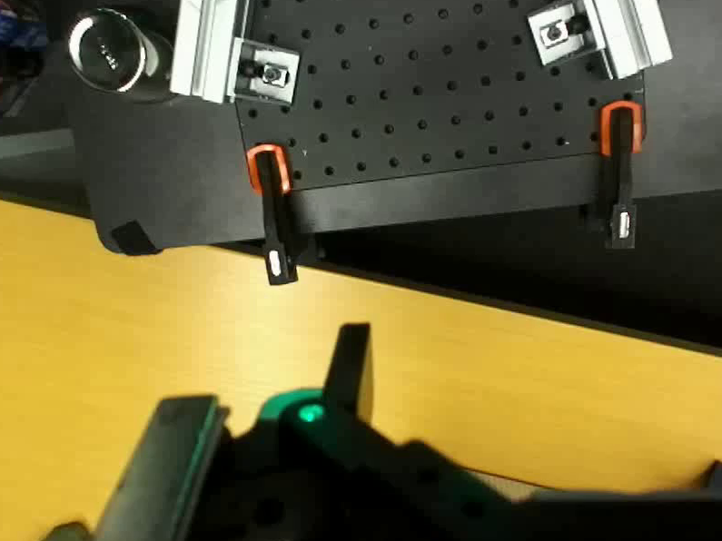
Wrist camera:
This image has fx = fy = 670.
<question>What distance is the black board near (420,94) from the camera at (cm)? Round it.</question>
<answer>Roughly 55 cm.</answer>
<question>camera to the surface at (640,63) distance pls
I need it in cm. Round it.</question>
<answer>It's 48 cm away.</answer>
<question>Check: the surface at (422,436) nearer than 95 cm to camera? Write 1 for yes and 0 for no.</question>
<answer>1</answer>
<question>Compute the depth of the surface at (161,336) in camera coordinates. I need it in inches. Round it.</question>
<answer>27 in, roughly.</answer>
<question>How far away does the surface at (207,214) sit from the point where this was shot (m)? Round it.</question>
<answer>The surface at (207,214) sits about 0.63 m away.</answer>
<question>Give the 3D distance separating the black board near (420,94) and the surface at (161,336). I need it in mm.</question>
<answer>It comes to 352 mm.</answer>
